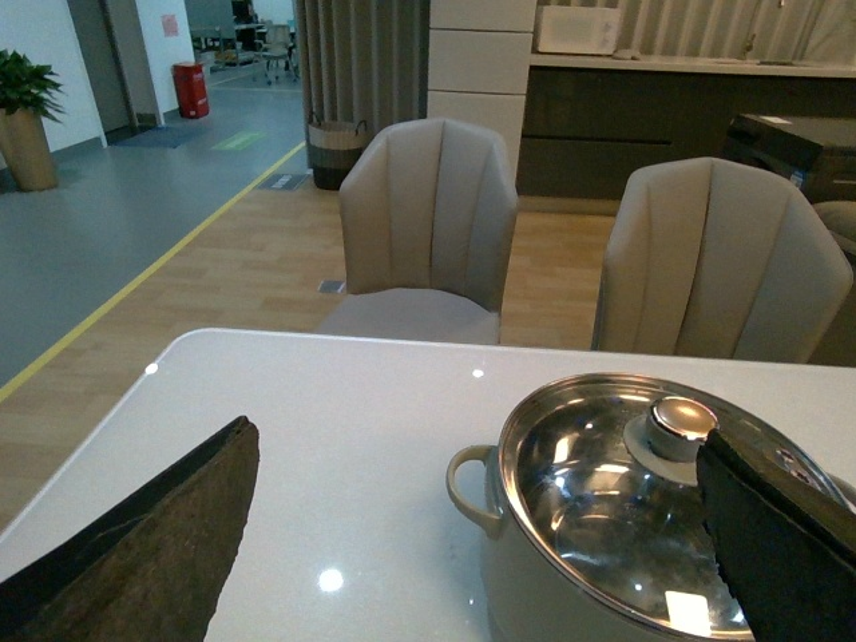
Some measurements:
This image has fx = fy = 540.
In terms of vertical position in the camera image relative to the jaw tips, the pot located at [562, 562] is further down.
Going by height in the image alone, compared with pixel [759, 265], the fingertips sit lower.
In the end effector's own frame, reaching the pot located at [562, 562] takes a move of 0.07 metres right, 0.22 metres down and 0.13 metres forward.
